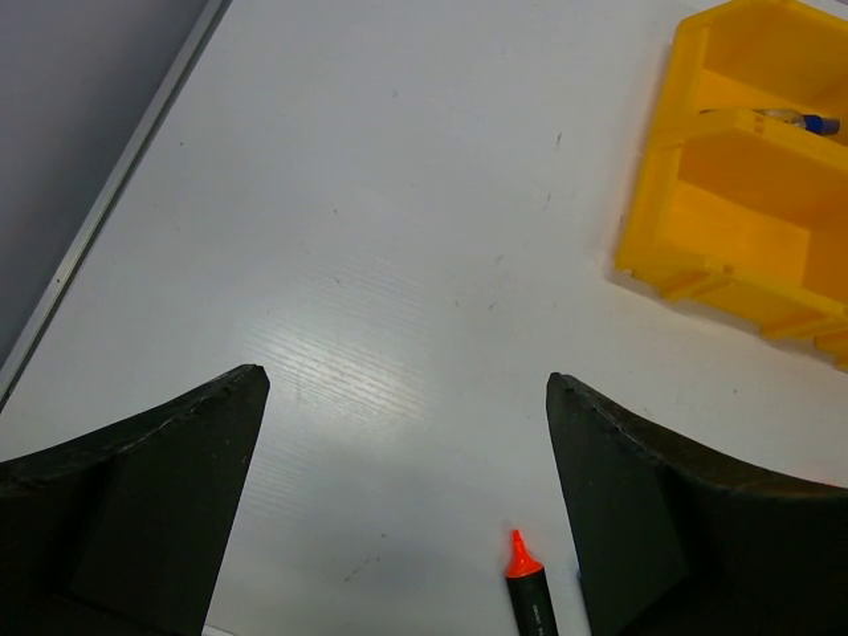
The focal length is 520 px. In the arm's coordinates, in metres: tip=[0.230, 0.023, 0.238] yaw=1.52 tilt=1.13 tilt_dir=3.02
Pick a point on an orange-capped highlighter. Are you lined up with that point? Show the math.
Orange-capped highlighter: at (525, 573)
Going straight down, the gripper lands at: (374, 422)
Gap right in the picture: about 0.103 m
Gap up in the picture: about -0.100 m
Picture right, in the arm's axes = (cos(yaw), sin(yaw)) = (cos(1.52), sin(1.52)) = (0.051, 0.999)
Picture up, in the arm's axes = (-sin(yaw), cos(yaw)) = (-0.999, 0.051)
Move = gap right * picture right + gap up * picture up = 0.103 * (0.051, 0.999) + (-0.100) * (-0.999, 0.051) = (0.105, 0.098) m
Goal = tip + move = (0.230, 0.023) + (0.105, 0.098) = (0.335, 0.121) m
Length of the move = sqrt(0.105^2 + 0.098^2) = 0.144 m
Lined up (within 0.02 m)? 0.144 >= 0.02, so no
